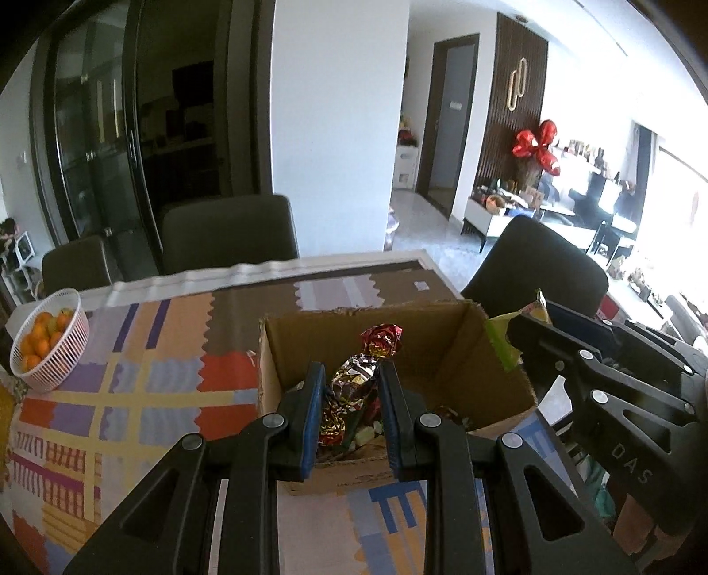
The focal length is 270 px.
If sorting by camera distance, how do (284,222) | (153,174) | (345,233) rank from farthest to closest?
(153,174) > (345,233) > (284,222)

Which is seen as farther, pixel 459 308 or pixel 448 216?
pixel 448 216

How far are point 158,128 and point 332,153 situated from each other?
2.96 meters

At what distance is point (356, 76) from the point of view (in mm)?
898

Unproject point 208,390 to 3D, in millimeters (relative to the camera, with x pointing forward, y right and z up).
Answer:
(339, -205, -130)

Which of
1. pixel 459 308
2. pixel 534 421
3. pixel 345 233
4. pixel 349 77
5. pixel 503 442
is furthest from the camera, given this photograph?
pixel 345 233

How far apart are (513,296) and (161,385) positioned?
849 millimetres

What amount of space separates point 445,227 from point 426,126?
144.2cm

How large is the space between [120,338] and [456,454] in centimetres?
57.8

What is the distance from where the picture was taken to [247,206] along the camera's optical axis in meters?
0.63

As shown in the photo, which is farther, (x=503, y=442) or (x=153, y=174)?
(x=153, y=174)

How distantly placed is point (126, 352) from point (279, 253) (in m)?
0.45

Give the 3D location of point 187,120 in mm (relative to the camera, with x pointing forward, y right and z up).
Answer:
(2315, -1983, 2183)

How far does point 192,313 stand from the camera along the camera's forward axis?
0.46 metres

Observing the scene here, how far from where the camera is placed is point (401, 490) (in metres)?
0.26

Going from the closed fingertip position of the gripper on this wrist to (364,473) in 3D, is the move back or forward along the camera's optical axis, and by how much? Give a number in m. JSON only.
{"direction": "forward", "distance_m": 0.056}

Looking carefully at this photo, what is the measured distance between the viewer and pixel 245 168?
1228 millimetres

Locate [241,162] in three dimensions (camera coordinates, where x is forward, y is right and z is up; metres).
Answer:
(1.211, -0.571, 0.724)

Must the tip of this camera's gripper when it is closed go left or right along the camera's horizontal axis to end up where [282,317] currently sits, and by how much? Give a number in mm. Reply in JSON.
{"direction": "left", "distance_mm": 65}

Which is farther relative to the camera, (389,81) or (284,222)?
(389,81)

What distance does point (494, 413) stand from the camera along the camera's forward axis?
9.79 inches

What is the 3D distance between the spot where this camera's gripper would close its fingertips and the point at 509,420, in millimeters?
150

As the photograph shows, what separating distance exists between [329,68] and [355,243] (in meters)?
0.94

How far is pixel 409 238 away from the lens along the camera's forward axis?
2.31 metres

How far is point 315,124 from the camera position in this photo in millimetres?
1021

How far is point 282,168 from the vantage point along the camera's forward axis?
1.12m

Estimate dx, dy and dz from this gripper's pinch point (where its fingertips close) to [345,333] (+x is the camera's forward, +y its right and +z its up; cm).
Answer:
(15.3, -0.5, 0.0)
